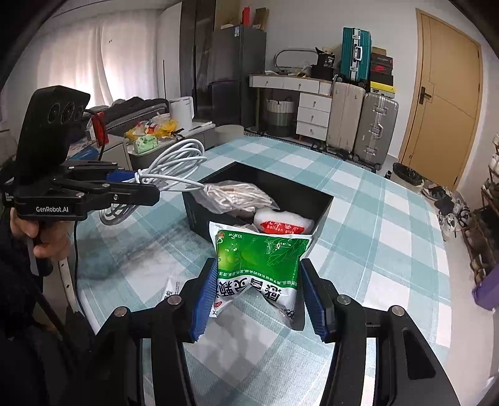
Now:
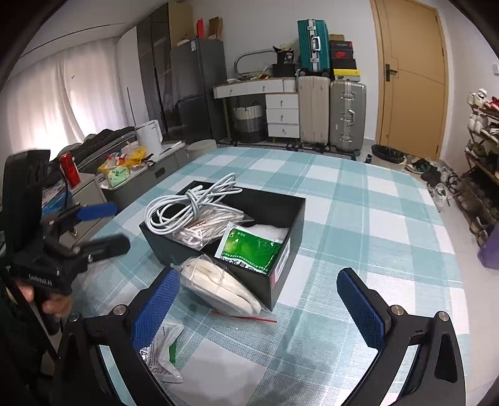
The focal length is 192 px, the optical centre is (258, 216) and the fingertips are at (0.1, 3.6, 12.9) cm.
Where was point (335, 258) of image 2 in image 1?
[346, 253]
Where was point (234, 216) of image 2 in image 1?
[264, 198]
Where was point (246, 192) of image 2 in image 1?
[280, 179]
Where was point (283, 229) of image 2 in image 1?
[308, 220]
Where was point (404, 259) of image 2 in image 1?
[404, 268]
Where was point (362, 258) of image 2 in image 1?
[369, 258]
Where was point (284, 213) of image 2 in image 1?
[311, 206]
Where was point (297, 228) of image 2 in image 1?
[321, 221]
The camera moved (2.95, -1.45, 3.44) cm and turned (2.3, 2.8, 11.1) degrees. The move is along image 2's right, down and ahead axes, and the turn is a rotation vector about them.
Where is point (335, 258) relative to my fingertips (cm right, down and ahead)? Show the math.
Match in image 1: (346, 253)
Lens distortion: too large to triangulate
Depth ≈ 23.8 cm
Right of the camera ≈ 10.2 cm
Down from the camera ≈ 5.6 cm
From the fingertips = (right, down, depth) - fingertips = (10.2, 5.6, 23.8) - (0.1, 3.6, 12.9) = (10.1, 2.0, 10.9) cm
Between the fingers? no
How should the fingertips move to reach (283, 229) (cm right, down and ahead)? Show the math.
Match in image 1: (308, 220)
Lens distortion: small
With the camera's turn undone = (308, 220) rotated by (-2.3, -2.8, -11.1) degrees = (299, 219)
Disparity in x = 299 - 283 = 16 px
Pixels from centre = 299 - 258 = 41 px
Depth = (focal length · move right - pixels from centre · move ahead) / disparity = (192 · 2.95 - 41 · 3.44) / 16 = (566.4 - 141.04) / 16 = 425.36 / 16 = 26.6 cm
Right of the camera = (x - centre x) · depth / focal length = (283 - 258) · 26.6 / 192 = 3.5 cm
Down from the camera = (y - centre y) · depth / focal length = (229 - 216) · 26.6 / 192 = 1.8 cm
From the fingertips = (right, down, depth) - fingertips = (3.5, 1.8, 26.6) - (0.1, 3.6, 12.9) = (3.4, -1.8, 13.7) cm
Between the fingers? no
